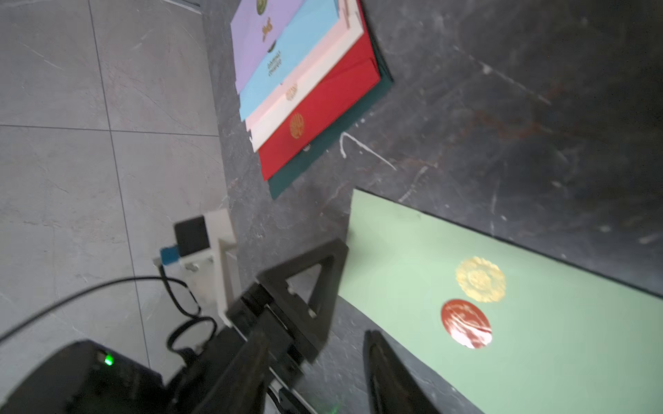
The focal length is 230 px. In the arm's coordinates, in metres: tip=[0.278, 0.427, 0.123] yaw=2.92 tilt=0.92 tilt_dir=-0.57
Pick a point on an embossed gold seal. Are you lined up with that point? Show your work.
Embossed gold seal: pixel (481, 279)
Where the gripper would land if lowered straight down: (443, 266)
Offset right in the picture: about 0.023 m
Offset up in the picture: about -0.001 m
Picture right, in the arm's axes = (cos(yaw), sin(yaw)) = (cos(2.92), sin(2.92)) = (-0.976, 0.220)
Picture up, in the arm's axes = (-sin(yaw), cos(yaw)) = (-0.220, -0.976)
Move = offset right * picture right + offset up * picture up = 0.023 * (-0.976, 0.220) + (-0.001) * (-0.220, -0.976) = (-0.022, 0.006) m
Target = tip + move = (0.278, 0.427) + (-0.022, 0.006) = (0.256, 0.433) m
Distance to move = sqrt((-0.022)^2 + 0.006^2) = 0.023 m
Lined up (within 0.02 m)? 0.023 >= 0.02, so no
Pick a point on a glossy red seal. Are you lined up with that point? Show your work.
Glossy red seal: pixel (465, 324)
Where the gripper would land if lowered straight down: (443, 266)
Offset right in the picture: about 0.018 m
Offset up in the picture: about -0.033 m
Picture right, in the arm's axes = (cos(yaw), sin(yaw)) = (cos(2.92), sin(2.92)) = (-0.976, 0.220)
Picture up, in the arm's axes = (-sin(yaw), cos(yaw)) = (-0.220, -0.976)
Move = offset right * picture right + offset up * picture up = 0.018 * (-0.976, 0.220) + (-0.033) * (-0.220, -0.976) = (-0.010, 0.036) m
Target = tip + move = (0.278, 0.427) + (-0.010, 0.036) = (0.268, 0.463) m
Distance to move = sqrt((-0.010)^2 + 0.036^2) = 0.037 m
Lined up (within 0.02 m)? 0.037 >= 0.02, so no
